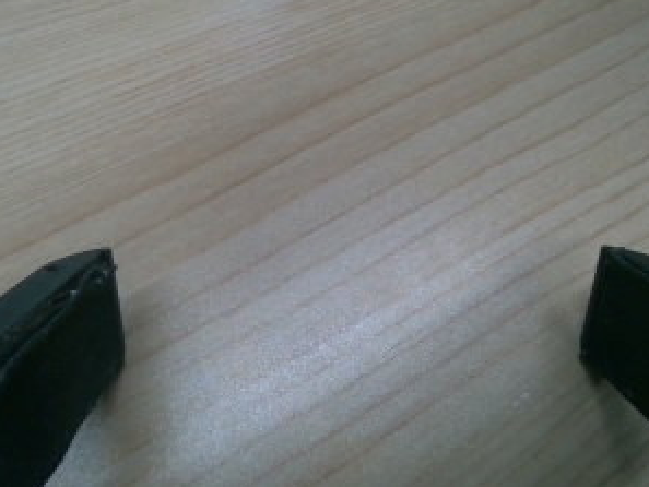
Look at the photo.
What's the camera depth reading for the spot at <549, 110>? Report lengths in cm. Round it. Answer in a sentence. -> Its depth is about 13 centimetres.
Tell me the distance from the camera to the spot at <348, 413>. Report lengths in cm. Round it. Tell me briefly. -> Roughly 10 centimetres from the viewpoint.
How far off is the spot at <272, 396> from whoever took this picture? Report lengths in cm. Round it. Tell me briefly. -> 10 centimetres.
